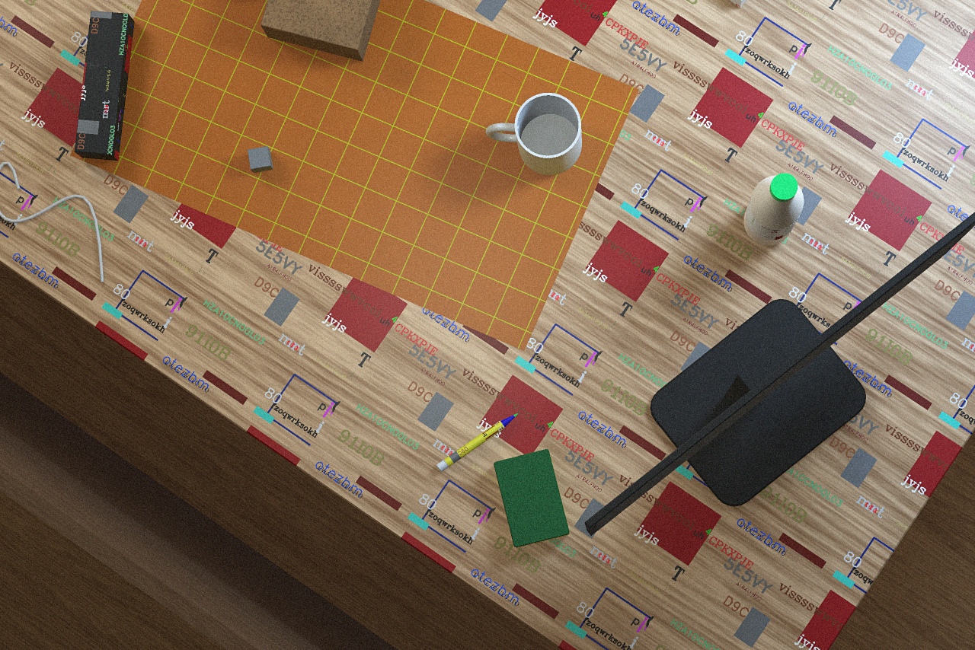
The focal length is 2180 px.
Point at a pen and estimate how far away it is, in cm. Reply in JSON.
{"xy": [474, 443], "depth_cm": 261.7}
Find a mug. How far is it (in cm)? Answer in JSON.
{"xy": [544, 133], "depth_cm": 266.4}
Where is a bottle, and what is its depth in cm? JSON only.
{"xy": [773, 209], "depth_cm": 246.9}
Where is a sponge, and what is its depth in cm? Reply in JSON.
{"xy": [531, 498], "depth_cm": 258.9}
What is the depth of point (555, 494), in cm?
258.8
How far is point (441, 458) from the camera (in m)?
2.628
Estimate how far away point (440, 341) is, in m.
2.645
